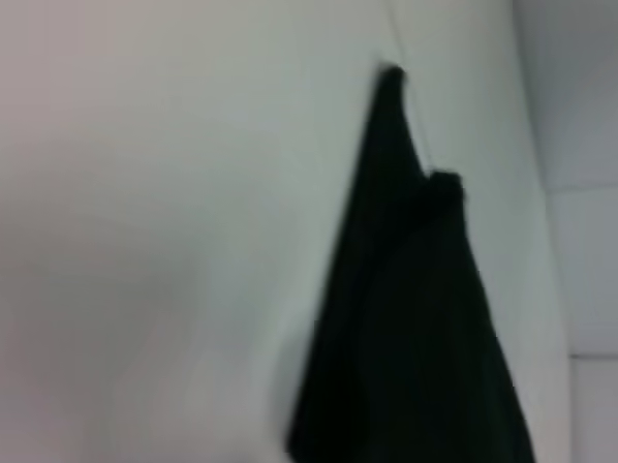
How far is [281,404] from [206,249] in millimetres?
64

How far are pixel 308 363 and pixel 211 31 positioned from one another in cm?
11.8

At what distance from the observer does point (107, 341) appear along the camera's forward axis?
0.452 feet

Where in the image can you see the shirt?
(419,341)

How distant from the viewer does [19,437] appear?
0.378 ft

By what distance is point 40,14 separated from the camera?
0.427 feet

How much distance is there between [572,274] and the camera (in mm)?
1136

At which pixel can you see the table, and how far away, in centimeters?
(171, 249), 16.1 centimeters

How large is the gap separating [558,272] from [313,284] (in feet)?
3.331

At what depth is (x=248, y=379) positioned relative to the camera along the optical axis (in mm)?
190

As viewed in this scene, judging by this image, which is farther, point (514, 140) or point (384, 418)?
point (514, 140)

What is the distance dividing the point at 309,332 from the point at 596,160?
889 mm

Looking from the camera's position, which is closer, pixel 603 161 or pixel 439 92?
pixel 439 92

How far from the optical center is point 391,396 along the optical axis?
0.281 metres

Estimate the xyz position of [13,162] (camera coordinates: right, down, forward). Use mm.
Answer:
(-56, -13, 120)

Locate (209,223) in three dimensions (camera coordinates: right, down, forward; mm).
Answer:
(-28, -2, 178)

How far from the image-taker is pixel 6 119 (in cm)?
12.0

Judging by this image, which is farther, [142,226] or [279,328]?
[279,328]

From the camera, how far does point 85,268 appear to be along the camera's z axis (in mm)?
134
